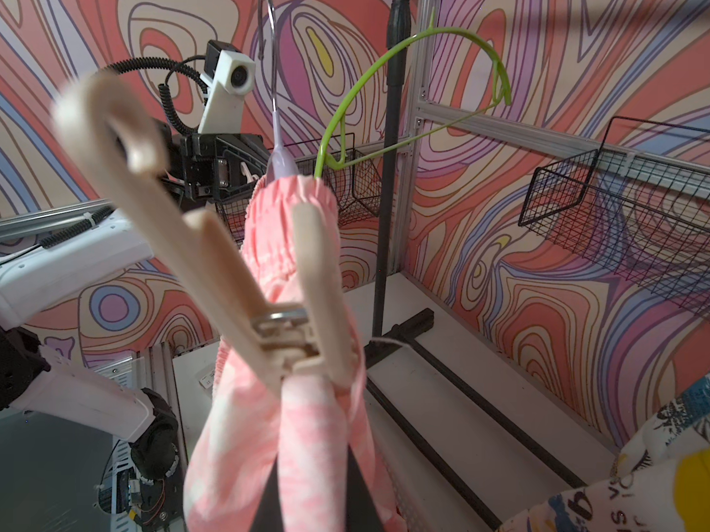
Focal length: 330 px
The spot at (291, 466) is at a depth of 6.7 cm.
The spot at (703, 371) is at a depth of 57.1 cm.
The spot at (70, 166) is at a depth of 52.9 cm.
